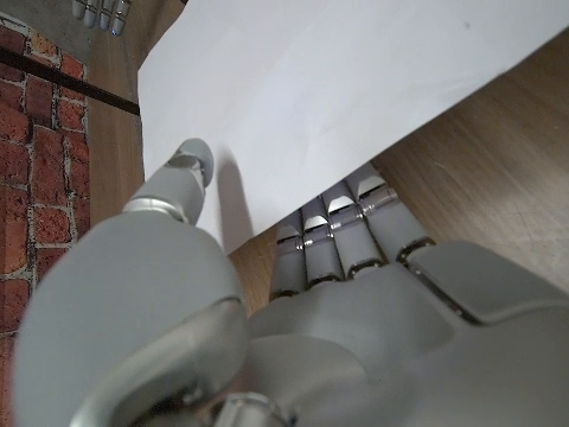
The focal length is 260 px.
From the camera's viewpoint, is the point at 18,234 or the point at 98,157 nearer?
the point at 18,234

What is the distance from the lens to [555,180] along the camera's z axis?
128 mm

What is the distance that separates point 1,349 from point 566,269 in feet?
2.140

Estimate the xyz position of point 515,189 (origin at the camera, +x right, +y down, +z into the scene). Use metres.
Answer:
(0.121, -0.012, 0.137)

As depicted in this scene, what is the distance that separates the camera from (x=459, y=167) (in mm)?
155

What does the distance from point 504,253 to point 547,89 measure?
0.262 feet

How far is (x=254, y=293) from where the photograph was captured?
24.5 centimetres

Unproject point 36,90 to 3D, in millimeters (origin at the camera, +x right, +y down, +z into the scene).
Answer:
(-687, -311, 739)

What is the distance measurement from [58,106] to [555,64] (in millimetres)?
1022

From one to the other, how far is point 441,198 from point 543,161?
47 millimetres

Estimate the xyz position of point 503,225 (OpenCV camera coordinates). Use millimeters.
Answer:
(115, 6, 138)

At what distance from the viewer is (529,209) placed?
13.2cm

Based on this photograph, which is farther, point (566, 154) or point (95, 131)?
point (95, 131)

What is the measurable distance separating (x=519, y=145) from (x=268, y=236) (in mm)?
180

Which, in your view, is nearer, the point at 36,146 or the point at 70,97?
the point at 36,146

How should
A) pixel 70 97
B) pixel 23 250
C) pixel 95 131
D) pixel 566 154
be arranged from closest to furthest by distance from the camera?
pixel 566 154, pixel 23 250, pixel 95 131, pixel 70 97

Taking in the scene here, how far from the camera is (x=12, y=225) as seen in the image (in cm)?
50.1

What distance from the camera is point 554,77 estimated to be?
0.134m

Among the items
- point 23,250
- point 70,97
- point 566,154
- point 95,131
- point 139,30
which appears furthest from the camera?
point 70,97

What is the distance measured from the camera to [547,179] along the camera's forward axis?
13.0cm

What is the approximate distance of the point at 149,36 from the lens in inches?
21.13

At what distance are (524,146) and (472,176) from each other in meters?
0.025

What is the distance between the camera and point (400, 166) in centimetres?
17.8
